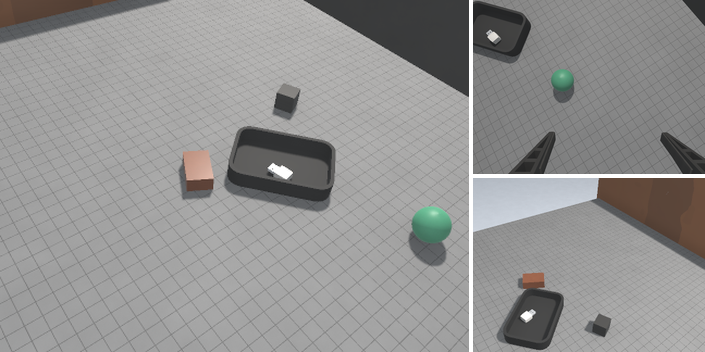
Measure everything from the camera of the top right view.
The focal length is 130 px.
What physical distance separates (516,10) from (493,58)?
0.123m

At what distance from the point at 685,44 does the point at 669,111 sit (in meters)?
0.146

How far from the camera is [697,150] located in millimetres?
241

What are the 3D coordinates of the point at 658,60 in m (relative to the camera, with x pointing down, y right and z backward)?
(-0.056, 0.144, -0.270)

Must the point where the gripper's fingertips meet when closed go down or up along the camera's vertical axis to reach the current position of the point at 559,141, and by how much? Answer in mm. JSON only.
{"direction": "down", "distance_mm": 57}

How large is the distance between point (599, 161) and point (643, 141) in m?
0.091

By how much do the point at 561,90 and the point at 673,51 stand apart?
24.2 centimetres

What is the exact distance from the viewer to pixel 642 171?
9.38 inches

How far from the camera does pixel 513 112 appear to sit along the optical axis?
26.4cm

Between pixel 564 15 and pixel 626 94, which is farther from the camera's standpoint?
pixel 564 15

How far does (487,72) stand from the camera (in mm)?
280

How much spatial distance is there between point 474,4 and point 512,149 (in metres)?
0.316

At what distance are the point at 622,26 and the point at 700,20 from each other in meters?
0.302

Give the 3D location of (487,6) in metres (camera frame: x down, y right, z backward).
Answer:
(-0.175, -0.220, -0.283)

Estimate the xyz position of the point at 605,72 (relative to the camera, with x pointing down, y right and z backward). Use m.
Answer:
(-0.030, 0.034, -0.270)

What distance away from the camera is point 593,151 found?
247mm

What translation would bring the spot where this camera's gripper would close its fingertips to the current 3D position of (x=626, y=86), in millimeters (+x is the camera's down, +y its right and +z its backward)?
(-49, 57, -135)

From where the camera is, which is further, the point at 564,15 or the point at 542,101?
the point at 564,15

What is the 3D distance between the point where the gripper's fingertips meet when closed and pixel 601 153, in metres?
0.140

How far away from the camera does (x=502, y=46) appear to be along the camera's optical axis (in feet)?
0.934

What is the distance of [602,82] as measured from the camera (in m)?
0.267

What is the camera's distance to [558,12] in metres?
0.296

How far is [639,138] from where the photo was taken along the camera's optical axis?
247mm

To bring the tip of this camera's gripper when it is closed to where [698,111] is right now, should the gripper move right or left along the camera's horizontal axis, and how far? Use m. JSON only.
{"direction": "right", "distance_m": 0.192}
